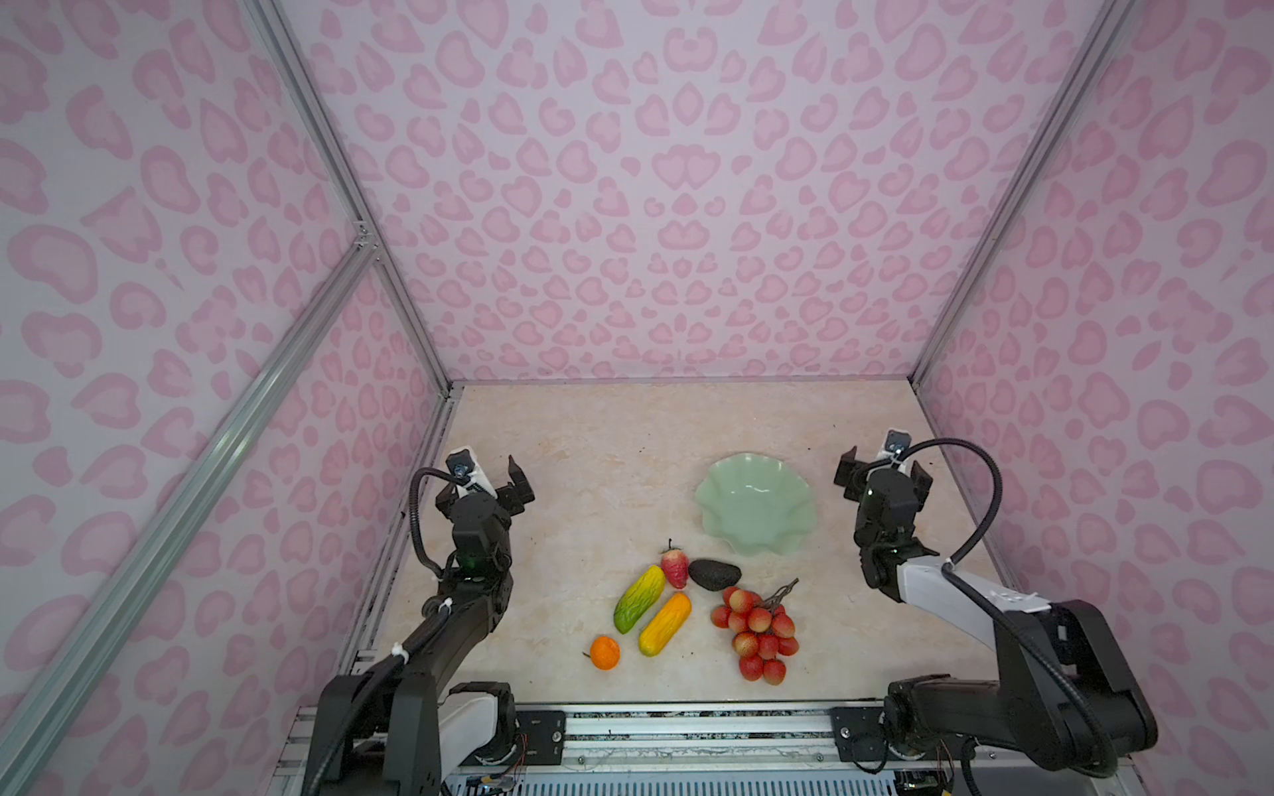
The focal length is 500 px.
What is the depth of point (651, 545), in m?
0.95
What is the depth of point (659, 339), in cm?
118.1
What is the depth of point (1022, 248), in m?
0.92
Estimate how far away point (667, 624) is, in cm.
82.5
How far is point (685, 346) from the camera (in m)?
1.20
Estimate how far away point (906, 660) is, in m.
0.83
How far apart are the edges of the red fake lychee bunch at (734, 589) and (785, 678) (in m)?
0.16
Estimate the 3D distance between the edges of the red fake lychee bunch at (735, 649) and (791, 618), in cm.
10.6
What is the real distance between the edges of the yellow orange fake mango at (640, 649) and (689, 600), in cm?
11.3
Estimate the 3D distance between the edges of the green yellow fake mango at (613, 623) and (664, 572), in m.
0.12
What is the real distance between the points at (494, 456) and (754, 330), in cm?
66.1
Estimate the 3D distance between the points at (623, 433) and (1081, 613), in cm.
83.9
